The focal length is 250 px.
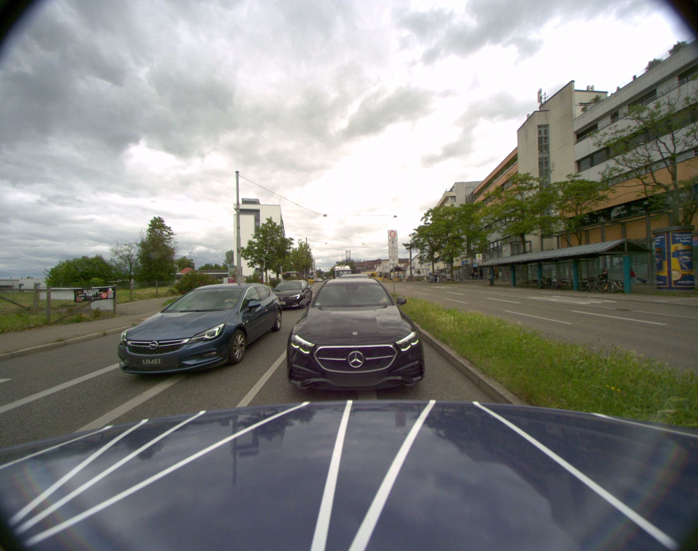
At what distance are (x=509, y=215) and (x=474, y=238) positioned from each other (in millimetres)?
6989

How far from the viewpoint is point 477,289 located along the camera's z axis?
88.8 ft

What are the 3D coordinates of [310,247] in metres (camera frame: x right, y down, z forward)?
(-8.96, -7.05, 55.57)

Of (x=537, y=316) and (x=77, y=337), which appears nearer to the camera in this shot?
(x=77, y=337)

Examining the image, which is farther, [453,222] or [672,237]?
[453,222]

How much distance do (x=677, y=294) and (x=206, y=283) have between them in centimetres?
2880

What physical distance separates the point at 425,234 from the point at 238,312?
39306 mm

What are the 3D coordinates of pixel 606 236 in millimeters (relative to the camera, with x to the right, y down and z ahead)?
(27235, -4411, 26053)

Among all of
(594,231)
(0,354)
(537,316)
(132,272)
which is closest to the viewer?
(0,354)

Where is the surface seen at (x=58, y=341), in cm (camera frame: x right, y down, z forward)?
(-806, 174, 678)

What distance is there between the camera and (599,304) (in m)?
13.9

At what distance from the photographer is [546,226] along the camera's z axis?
941 inches

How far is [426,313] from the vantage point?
25.7ft

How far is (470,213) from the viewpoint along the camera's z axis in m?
36.3

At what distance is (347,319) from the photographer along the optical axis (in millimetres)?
3987

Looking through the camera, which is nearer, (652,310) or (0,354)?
(0,354)

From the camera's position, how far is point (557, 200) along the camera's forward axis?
21.0 meters

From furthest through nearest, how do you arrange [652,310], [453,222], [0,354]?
[453,222] → [652,310] → [0,354]

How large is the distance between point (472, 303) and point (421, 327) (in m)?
9.42

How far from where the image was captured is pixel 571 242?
29765 mm

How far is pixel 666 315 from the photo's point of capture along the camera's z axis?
10.4 meters

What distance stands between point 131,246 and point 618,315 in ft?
204

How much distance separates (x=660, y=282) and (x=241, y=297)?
23919 mm
